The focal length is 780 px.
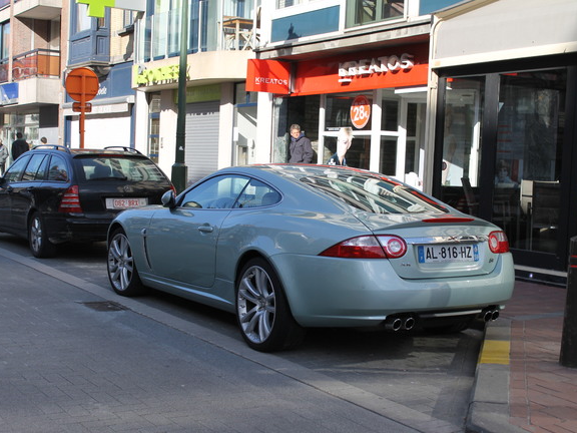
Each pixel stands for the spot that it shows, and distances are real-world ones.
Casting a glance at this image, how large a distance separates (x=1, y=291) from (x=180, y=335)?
110 inches

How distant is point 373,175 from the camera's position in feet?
23.3

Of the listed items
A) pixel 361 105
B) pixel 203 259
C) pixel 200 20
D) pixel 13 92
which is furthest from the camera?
pixel 13 92

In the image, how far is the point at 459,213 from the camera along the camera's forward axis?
20.8ft

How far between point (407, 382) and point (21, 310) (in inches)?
152

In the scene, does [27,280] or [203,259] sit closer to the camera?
[203,259]

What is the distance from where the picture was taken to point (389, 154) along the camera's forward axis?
51.8 feet

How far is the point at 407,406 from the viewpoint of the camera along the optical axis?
4.82m

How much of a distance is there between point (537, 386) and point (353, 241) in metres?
1.52

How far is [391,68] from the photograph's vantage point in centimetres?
1471

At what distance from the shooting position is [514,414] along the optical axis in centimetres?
437

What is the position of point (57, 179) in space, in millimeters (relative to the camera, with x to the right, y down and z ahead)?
(-3262, -517, 11006)

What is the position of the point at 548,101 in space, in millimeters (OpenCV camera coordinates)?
(3425, -1511, 10333)

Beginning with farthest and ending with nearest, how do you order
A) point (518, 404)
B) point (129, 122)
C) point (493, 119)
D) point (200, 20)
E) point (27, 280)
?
point (129, 122), point (200, 20), point (493, 119), point (27, 280), point (518, 404)

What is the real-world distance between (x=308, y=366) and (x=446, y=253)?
130 cm

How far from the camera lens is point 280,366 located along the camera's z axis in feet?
18.5

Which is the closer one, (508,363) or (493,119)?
(508,363)

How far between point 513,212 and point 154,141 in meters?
16.5

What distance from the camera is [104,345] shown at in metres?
6.08

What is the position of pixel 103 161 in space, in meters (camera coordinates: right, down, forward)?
(-2.64, -0.78, 11.15)

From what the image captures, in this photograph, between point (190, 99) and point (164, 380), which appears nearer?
point (164, 380)

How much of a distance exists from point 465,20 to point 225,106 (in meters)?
10.6

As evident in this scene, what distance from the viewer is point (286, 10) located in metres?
17.1
